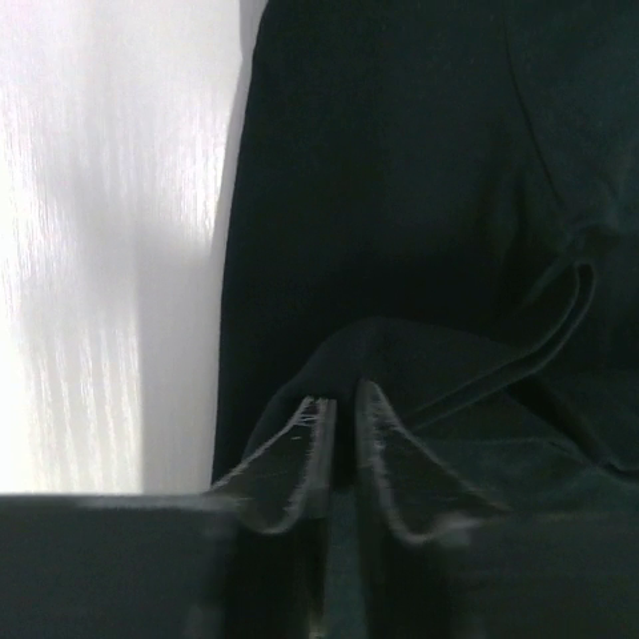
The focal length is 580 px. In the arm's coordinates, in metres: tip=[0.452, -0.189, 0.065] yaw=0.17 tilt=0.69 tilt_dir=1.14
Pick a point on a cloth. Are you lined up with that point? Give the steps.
Cloth: at (499, 147)
Going straight down, the gripper lands at: (290, 338)
Offset right in the picture ≈ 0.073 m
Offset up in the picture ≈ 0.059 m
Picture right, in the arm's axes = (cos(yaw), sin(yaw)) = (cos(0.17), sin(0.17)) = (0.986, 0.169)
Picture up, in the arm's axes = (-sin(yaw), cos(yaw)) = (-0.169, 0.986)
Move = offset right · picture right + offset up · picture up = 0.073 · (0.986, 0.169) + 0.059 · (-0.169, 0.986) = (0.062, 0.071) m
New position = tip + move = (0.452, -0.189) + (0.062, 0.071) = (0.514, -0.118) m
Distance to move = √(0.062² + 0.071²) = 0.094 m
Lined up (within 0.02 m)? 0.094 ≥ 0.02, so no
